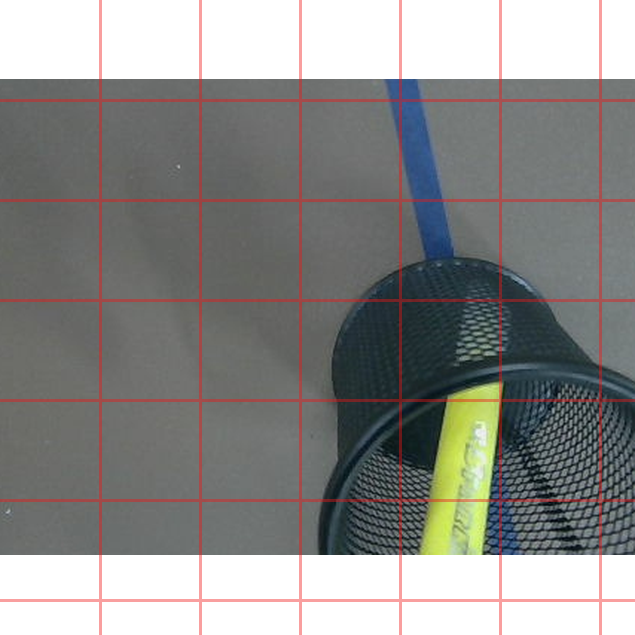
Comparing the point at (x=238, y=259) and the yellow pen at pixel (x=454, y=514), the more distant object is the point at (x=238, y=259).
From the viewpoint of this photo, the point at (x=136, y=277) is 0.239m away.
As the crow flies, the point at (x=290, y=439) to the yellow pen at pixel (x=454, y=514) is 0.097m.
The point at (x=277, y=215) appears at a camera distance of 0.231m.
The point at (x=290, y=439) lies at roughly 0.260m from the camera.
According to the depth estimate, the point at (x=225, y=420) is 0.258m from the camera.
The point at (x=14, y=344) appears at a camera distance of 0.248m.
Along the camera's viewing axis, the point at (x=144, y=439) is 0.261m out.
